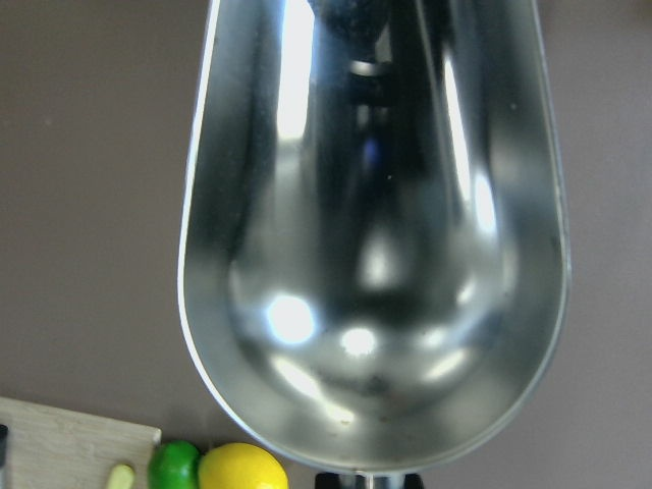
Q: Range to point column 61, row 82 in inches? Leave out the unit.
A: 14.7
Q: So which is further, point column 307, row 441 or point column 5, row 203?
A: point column 5, row 203
Q: How far is point column 567, row 110 from me, looking through this camera in inches? Leave out the unit.
A: 14.4
Q: Now find how far point column 307, row 441 is from point column 567, row 110. [inches] Leave out the unit.
A: 13.0
Q: Measure point column 310, row 459 to point column 606, row 264, straight line. [inches] Leave out the unit.
A: 13.9
Q: the depth at point column 598, row 318 in inches? Leave out the unit.
A: 16.3
Q: How far would I have to move to get from point column 598, row 318 to point column 5, row 203 in a straight line in inches? Leave out the unit.
A: 20.6
